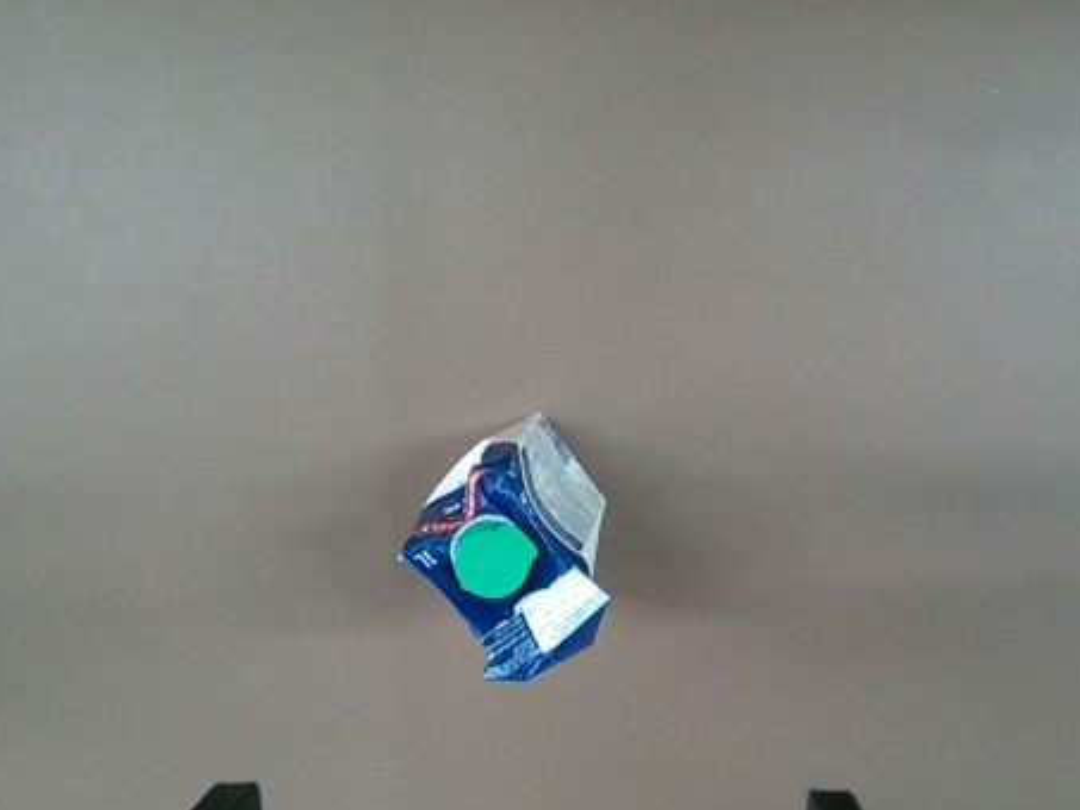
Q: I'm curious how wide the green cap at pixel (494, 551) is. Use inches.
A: 1.3in
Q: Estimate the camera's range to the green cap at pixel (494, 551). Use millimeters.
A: Maybe 377mm.
